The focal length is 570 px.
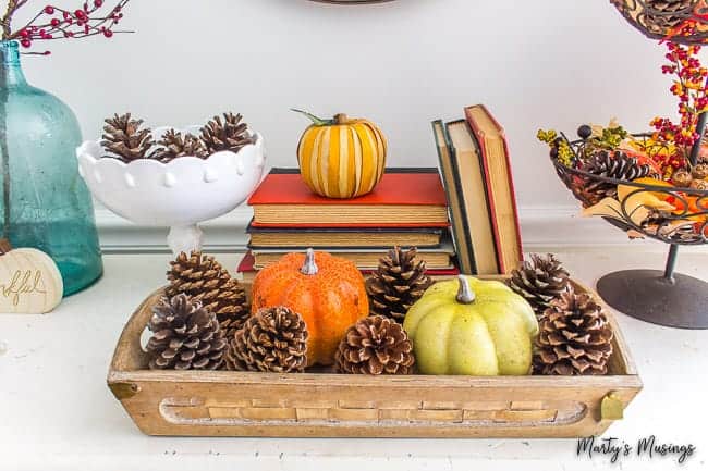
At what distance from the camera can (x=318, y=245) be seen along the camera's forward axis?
28.0 inches

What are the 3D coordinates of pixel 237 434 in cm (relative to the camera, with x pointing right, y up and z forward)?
(-10, -18, 50)

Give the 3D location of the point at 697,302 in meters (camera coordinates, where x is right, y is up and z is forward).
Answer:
(0.42, -0.08, 0.71)

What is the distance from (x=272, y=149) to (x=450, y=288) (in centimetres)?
48

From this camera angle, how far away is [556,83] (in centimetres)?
87

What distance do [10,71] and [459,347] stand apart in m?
0.63

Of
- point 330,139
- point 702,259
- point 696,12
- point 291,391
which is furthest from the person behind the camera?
point 702,259

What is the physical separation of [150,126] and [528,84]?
592mm

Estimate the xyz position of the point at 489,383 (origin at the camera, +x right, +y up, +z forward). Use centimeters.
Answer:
(11, -12, 47)

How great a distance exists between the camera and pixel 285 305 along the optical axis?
0.54m

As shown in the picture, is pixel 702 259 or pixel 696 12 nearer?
pixel 696 12

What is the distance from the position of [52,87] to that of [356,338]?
0.70m

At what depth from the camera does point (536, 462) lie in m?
0.48

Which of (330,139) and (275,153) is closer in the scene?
(330,139)

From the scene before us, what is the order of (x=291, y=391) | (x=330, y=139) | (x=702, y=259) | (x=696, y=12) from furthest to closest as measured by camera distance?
1. (x=702, y=259)
2. (x=330, y=139)
3. (x=696, y=12)
4. (x=291, y=391)

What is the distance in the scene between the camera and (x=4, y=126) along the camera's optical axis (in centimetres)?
71

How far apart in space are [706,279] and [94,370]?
79 cm

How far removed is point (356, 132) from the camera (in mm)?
694

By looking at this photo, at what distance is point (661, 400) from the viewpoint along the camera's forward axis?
0.56 meters

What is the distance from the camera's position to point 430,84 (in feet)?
2.88

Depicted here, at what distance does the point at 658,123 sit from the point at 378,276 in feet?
1.34

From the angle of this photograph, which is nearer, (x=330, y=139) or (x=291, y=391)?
(x=291, y=391)

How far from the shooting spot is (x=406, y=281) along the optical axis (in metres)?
0.60
